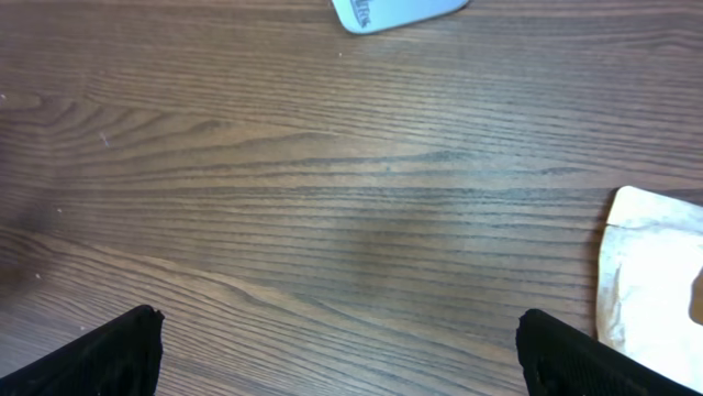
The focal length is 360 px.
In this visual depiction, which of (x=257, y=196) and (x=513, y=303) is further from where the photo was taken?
(x=257, y=196)

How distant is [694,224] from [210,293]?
31.5 centimetres

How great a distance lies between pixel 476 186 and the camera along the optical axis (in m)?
0.237

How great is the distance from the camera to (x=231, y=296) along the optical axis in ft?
0.901

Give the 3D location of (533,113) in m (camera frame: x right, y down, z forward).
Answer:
(0.120, -0.054, 0.231)

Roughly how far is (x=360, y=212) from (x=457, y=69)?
11.8 centimetres

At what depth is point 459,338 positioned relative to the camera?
0.237 m

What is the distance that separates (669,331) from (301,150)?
240 millimetres

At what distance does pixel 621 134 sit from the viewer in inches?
8.62

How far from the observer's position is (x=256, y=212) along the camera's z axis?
0.892 ft

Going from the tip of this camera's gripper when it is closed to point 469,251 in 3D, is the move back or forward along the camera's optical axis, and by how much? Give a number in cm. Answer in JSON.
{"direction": "forward", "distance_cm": 14.2}

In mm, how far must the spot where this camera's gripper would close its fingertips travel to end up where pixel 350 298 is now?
163

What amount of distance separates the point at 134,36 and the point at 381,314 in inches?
12.03

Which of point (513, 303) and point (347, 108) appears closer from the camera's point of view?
point (513, 303)

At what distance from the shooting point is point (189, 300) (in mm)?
283

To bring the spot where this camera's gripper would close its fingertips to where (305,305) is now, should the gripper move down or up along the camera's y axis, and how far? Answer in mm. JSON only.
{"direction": "down", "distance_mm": 45}

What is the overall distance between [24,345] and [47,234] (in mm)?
102

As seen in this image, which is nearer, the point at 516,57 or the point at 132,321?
the point at 132,321

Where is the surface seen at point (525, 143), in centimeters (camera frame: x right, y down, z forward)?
(11.6, -3.4, 23.1)

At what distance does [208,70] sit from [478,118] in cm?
21.1

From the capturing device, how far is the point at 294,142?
0.267 meters

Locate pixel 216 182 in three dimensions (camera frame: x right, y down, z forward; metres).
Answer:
(-0.104, -0.011, 0.280)

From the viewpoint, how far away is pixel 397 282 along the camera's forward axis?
24.7cm

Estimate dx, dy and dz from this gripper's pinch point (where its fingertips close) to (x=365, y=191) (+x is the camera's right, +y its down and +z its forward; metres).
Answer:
(0.012, -0.038, 0.159)

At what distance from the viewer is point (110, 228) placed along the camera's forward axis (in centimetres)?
30.2
